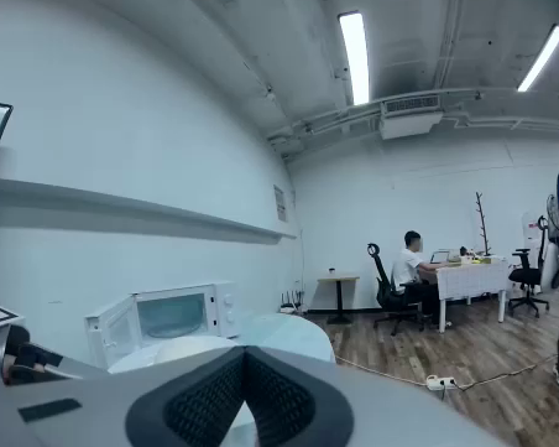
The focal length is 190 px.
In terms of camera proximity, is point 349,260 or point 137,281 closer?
point 137,281

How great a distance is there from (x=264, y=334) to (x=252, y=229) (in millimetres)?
1519

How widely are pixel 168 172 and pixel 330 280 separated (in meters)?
2.550

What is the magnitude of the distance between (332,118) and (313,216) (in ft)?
5.628

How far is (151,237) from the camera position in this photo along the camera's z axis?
101.4cm

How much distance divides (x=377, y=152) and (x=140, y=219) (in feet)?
12.034

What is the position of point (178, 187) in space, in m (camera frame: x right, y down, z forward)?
(-0.664, -0.259, 1.137)

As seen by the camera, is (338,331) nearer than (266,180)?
Yes

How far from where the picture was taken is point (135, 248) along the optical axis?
889mm

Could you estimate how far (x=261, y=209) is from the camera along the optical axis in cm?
229.5

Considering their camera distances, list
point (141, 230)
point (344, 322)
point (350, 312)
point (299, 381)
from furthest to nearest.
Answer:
point (350, 312) > point (344, 322) > point (141, 230) > point (299, 381)

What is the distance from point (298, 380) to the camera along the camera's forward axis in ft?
0.205

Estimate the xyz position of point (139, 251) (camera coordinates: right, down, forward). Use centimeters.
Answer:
(-83.1, 15.1, 90.7)

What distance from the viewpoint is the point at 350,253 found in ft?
10.217

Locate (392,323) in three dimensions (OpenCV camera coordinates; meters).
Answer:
(1.590, 1.285, 2.188)

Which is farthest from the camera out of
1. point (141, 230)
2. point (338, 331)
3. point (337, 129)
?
point (337, 129)

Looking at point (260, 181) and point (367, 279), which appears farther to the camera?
point (367, 279)

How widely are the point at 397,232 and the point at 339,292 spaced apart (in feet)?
4.432

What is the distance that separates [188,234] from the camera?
4.345ft

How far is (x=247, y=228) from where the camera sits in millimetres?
2070

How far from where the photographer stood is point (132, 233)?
896 mm

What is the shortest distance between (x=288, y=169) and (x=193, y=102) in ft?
8.624

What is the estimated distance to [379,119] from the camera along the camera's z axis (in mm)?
3020
